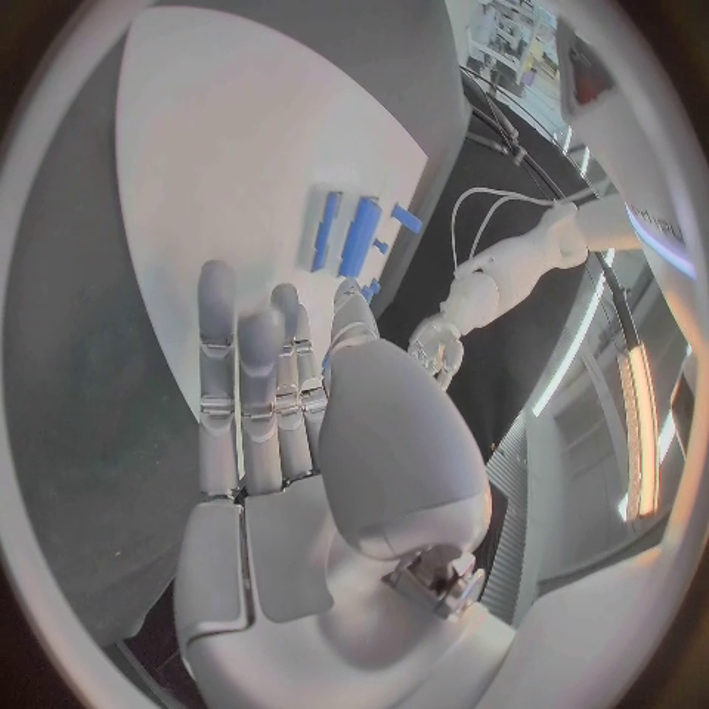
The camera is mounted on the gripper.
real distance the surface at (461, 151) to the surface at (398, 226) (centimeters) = 52.3
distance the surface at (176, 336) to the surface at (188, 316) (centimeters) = 1.1
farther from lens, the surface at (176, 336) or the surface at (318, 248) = surface at (318, 248)
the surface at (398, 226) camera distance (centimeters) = 32.7
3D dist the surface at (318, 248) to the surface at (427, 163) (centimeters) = 30.5
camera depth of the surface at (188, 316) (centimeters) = 8.4
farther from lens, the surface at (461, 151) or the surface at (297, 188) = surface at (461, 151)
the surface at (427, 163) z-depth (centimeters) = 28.2
